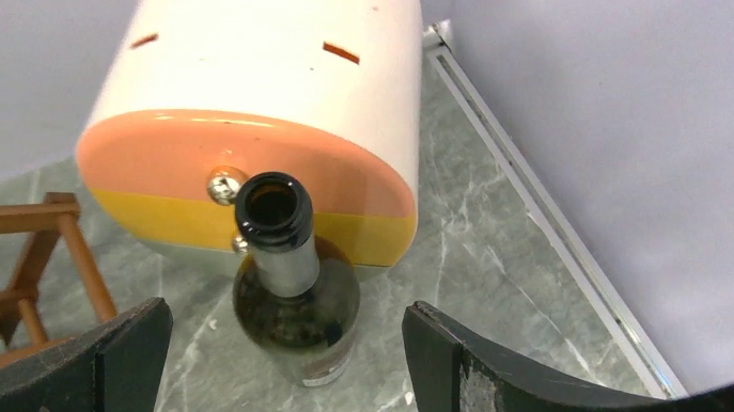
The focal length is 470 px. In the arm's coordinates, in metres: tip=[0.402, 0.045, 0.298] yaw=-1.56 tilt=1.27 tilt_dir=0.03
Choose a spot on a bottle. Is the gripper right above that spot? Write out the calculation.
Bottle: pixel (297, 283)
Spot straight below the gripper: (320, 400)
Offset right in the image ≈ -0.002 m
Offset up in the image ≈ 0.029 m
Image right, in the arm's axes = (cos(yaw), sin(yaw)) = (cos(-1.56), sin(-1.56)) = (0.011, -1.000)
Image up, in the arm's axes = (-sin(yaw), cos(yaw)) = (1.000, 0.011)
Move = offset right × image right + offset up × image up = -0.002 × (0.011, -1.000) + 0.029 × (1.000, 0.011) = (0.029, 0.002) m
Goal = tip + move = (0.402, 0.045) + (0.029, 0.002) = (0.431, 0.047) m
Distance to move = √(0.029² + 0.002²) = 0.029 m
Lined up (within 0.02 m)? 0.029 ≥ 0.02, so no
